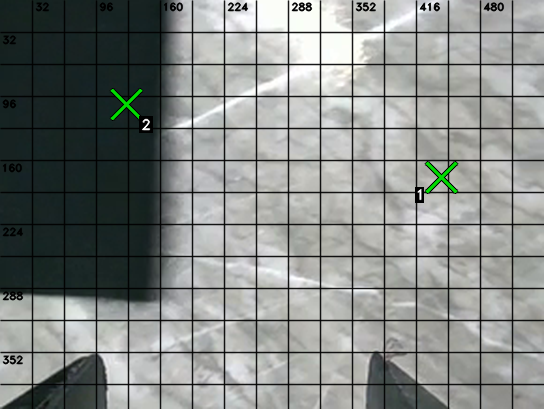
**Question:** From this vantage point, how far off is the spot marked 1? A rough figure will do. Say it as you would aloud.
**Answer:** Two hundred sixty-two millimetres

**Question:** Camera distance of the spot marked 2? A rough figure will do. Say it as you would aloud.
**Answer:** Two hundred eighty-two millimetres

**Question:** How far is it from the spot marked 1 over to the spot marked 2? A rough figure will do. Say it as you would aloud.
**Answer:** One hundred nineteen millimetres

